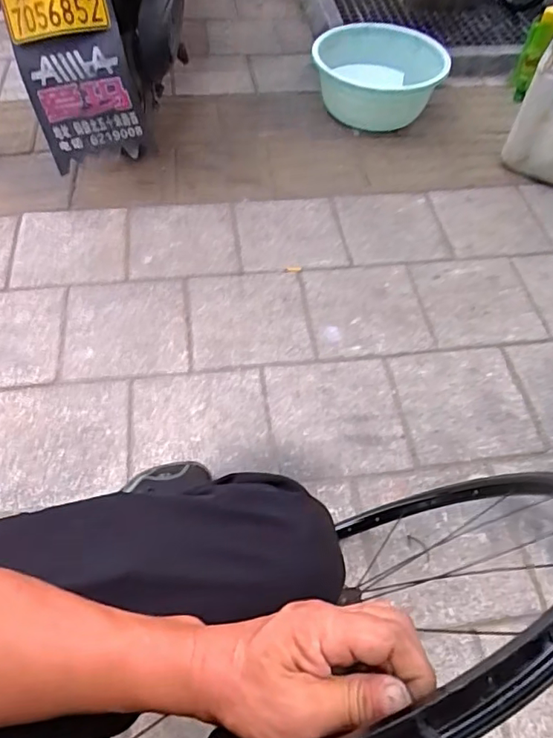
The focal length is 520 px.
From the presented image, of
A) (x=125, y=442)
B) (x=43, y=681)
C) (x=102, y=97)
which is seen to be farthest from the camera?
(x=102, y=97)

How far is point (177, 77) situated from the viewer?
5.670 ft

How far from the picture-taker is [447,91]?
1618 millimetres

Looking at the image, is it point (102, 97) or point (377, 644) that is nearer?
point (377, 644)

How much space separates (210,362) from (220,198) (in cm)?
49.5

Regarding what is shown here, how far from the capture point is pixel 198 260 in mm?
1163

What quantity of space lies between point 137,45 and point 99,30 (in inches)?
14.92

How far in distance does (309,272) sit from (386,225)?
9.57 inches

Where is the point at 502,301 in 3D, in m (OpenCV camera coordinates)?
(0.490, -0.146, 1.132)

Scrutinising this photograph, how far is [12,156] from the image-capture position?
1.320m

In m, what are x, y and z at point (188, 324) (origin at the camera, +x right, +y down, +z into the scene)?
(-0.181, -0.091, 1.075)

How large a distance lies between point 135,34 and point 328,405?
1.024 meters

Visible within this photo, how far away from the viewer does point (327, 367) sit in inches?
40.29

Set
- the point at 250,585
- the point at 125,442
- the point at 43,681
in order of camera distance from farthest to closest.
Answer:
the point at 125,442 → the point at 250,585 → the point at 43,681

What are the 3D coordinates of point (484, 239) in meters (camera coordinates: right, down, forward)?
(0.488, -0.305, 1.228)

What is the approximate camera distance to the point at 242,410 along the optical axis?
3.135ft

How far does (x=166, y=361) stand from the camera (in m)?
1.000

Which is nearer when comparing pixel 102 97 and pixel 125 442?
pixel 125 442

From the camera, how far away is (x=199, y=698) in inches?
12.06

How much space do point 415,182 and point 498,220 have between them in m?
0.221

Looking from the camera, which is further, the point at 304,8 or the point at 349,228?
the point at 304,8

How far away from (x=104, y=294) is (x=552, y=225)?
1066mm

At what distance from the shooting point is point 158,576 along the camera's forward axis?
0.377 meters
